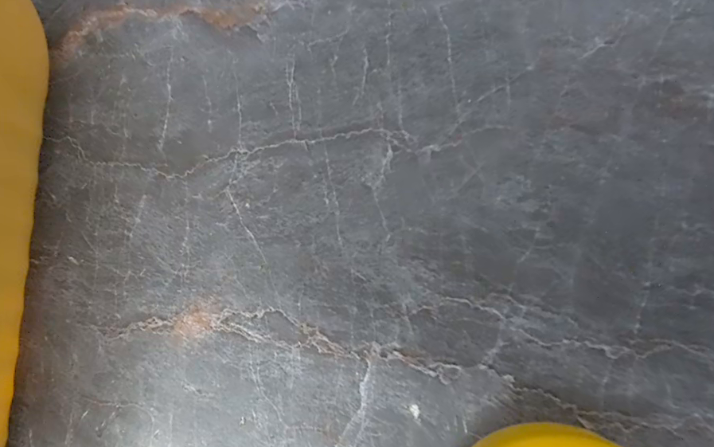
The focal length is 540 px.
What's the camera depth reading for point <411, 222> (millimetres)? Reply in plain English.
Point <411, 222> lies at roughly 174 millimeters from the camera.
what is distance between point <111, 191> and point <224, 24>
Report lengths in millimetres. Reply in plain English.
Measured in 3D, the distance from point <111, 191> to point <224, 24> is 69 millimeters.
Is the camera more than 300 millimeters away from point <120, 160>?
Nope.
How distant is point <162, 213> from point <377, 108> (millimetres)? Reply in plain English.
Going straight from point <377, 108> to point <162, 213> covers 81 millimeters.
Estimate how far from the lens point <224, 24> is. Report lengths in millimetres. Reply in plain English.
Point <224, 24> sits 191 millimeters from the camera.
Point <396, 415> — depth (millimetres)? Reply in plain English.
The distance between the lens and point <396, 415> is 167 millimeters.
Looking at this photo, what's the depth of point <377, 108> (millimetres)? Reply in plain English.
Relative to the camera, point <377, 108> sits at a depth of 180 millimeters.
